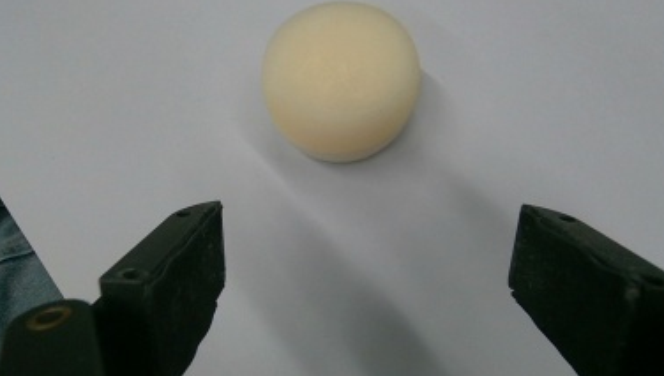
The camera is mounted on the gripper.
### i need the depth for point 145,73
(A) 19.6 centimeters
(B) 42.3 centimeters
A

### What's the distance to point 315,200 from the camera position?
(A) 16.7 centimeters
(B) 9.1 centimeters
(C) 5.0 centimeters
A

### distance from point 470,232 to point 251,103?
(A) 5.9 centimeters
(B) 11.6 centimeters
B

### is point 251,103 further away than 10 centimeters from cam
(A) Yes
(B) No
A

